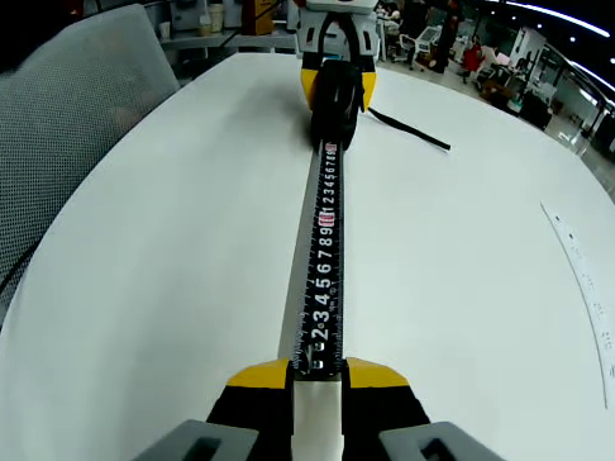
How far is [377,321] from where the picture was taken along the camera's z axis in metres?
0.156

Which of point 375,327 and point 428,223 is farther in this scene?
point 428,223

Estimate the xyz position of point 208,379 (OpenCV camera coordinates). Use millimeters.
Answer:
(-55, 80, 123)

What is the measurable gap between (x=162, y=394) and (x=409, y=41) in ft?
15.275

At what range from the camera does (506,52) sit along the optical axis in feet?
11.005

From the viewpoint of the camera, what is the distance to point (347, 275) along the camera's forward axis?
17.6cm

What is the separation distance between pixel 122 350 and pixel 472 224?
30.2 cm

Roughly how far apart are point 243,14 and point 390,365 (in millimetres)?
1252

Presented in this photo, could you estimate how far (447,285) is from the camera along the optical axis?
0.177 meters

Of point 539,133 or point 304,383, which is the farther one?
point 539,133

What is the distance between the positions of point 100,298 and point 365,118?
35.5 centimetres

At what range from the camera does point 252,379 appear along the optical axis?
0.268 feet

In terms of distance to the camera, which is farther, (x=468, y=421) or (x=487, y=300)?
(x=487, y=300)

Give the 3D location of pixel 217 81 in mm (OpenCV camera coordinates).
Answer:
(-160, -258, 396)

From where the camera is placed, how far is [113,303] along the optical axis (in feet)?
0.459

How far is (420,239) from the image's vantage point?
0.204 meters

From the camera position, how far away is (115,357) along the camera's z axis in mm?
118
